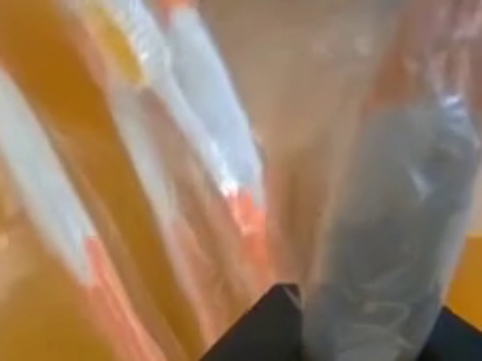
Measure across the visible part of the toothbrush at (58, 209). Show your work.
Real size ≈ 1.3 cm
Edge pixels: (32, 224), (77, 199)
Size in pixels = √((77 − 32)² + (224 − 199)²) = 51 px
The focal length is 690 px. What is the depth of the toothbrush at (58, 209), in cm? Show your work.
Depth = focal length × real size / size in pixels = 690 × 1.3 / 51 = 17.6 cm
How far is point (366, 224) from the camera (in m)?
0.074
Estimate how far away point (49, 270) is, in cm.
21.8
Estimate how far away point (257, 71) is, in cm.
25.4
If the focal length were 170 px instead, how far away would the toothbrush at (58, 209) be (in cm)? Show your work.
Depth = focal length × real size / size in pixels = 170 × 1.3 / 51 = 4.3 cm
